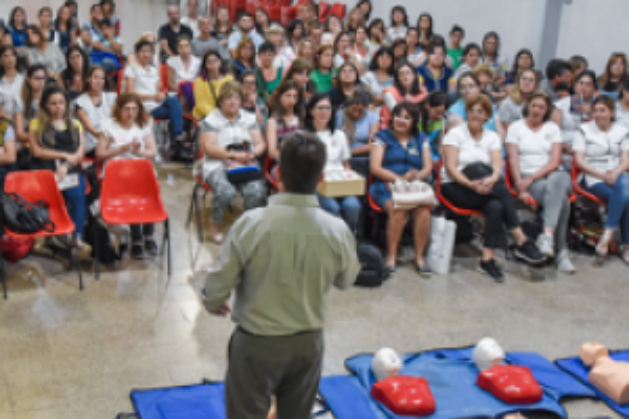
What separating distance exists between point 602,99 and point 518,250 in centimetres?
139

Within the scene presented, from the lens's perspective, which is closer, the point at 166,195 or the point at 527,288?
the point at 527,288

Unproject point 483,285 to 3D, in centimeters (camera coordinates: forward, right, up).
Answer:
(622, 115, -53)

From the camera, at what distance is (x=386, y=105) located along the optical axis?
7.71 meters

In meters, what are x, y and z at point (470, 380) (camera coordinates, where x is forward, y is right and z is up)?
(4.82, 0.82, -0.91)

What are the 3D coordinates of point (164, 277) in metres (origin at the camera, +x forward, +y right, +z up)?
(5.86, -1.02, -0.47)

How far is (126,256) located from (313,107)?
5.58ft

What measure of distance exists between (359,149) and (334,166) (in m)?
0.46

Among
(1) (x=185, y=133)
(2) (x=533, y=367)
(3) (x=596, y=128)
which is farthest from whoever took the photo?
(1) (x=185, y=133)

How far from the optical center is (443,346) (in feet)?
17.2

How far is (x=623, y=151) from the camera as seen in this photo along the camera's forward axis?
7.09 metres

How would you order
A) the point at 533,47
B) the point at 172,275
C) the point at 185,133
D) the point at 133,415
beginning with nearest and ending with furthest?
1. the point at 133,415
2. the point at 172,275
3. the point at 185,133
4. the point at 533,47

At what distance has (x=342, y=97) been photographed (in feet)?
24.1

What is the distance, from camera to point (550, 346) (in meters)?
5.39

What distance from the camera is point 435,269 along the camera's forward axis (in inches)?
251

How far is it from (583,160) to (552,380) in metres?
2.59

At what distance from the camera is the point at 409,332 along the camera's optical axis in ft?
17.7

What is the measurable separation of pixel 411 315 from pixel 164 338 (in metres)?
1.61

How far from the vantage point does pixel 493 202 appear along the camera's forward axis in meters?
6.50

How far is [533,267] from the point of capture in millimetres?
6634

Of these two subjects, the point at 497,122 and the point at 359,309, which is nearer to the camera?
the point at 359,309

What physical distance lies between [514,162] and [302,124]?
161cm

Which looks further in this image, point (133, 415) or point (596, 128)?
point (596, 128)
